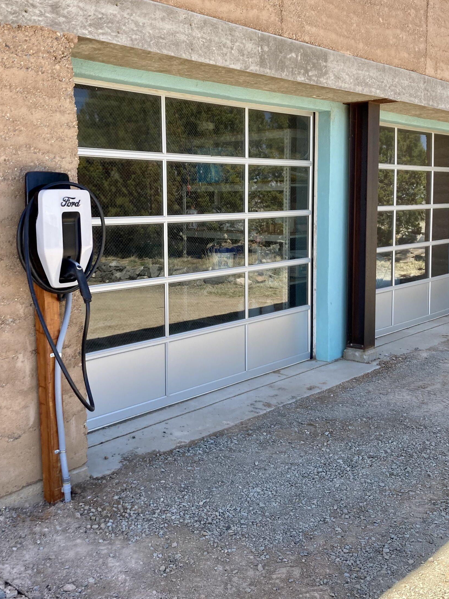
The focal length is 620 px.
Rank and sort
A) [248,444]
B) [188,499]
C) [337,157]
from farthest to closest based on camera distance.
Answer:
[337,157], [248,444], [188,499]

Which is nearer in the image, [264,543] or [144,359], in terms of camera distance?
[264,543]

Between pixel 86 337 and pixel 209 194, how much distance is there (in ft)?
7.01

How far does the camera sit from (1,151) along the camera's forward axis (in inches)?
126

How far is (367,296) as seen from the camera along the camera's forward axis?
672 centimetres

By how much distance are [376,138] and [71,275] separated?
4366mm

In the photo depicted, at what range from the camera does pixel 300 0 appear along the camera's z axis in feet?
16.8

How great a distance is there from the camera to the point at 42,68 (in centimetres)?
333

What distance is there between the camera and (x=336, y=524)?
350cm

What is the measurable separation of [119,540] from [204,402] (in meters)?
2.25

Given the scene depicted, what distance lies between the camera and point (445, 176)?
358 inches

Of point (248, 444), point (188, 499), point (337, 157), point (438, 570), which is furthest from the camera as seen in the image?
point (337, 157)

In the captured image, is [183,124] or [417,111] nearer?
[183,124]

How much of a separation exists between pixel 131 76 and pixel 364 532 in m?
3.32

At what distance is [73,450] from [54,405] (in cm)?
41

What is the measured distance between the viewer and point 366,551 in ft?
10.6

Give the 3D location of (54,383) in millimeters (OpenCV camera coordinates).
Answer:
(-954, 469, 3483)

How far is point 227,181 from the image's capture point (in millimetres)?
5689

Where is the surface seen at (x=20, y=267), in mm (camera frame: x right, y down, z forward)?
(-1114, -172, 3354)

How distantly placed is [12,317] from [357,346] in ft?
14.2

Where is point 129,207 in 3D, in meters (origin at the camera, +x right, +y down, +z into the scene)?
(-0.73, -0.71, 4.77)

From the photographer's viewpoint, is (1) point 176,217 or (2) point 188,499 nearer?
(2) point 188,499

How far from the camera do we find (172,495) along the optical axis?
3.78 m
